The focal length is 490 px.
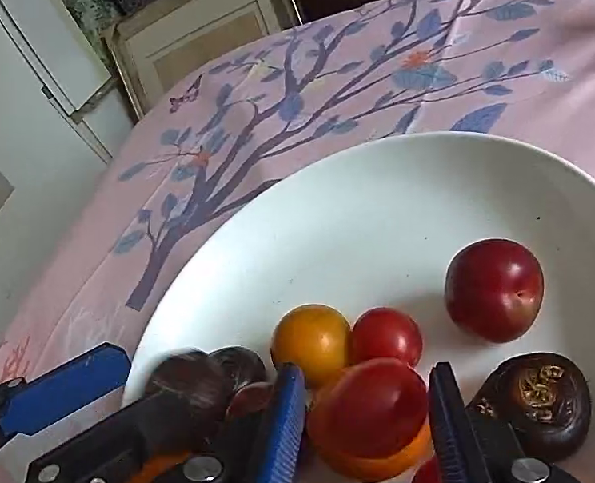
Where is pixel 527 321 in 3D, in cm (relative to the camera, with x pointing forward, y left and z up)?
(17.2, -8.7, -3.1)

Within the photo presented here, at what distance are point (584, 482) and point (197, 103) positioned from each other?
0.586 meters

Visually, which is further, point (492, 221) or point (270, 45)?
point (270, 45)

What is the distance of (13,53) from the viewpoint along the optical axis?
47.53 inches

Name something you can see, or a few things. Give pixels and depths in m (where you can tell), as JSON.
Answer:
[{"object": "dark red plum", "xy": [493, 289], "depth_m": 0.170}, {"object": "red tomato", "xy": [367, 409]}, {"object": "dark brown fruit", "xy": [537, 403], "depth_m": 0.144}, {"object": "white bowl", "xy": [387, 205], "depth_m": 0.270}]

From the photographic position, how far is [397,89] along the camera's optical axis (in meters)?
0.387

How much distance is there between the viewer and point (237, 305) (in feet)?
0.930

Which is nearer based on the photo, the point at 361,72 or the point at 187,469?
the point at 187,469

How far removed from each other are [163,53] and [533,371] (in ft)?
4.651

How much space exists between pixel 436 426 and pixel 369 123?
11.93 inches

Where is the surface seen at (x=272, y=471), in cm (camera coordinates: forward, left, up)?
(8.1, 0.5, -4.1)

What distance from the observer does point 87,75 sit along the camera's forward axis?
4.659ft

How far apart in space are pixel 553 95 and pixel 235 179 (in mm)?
258

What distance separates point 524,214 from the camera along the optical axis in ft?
0.710

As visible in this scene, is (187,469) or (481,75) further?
(481,75)

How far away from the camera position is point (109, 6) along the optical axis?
1452 millimetres

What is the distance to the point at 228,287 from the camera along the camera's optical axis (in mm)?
288

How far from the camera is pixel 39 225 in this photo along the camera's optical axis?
128.8cm
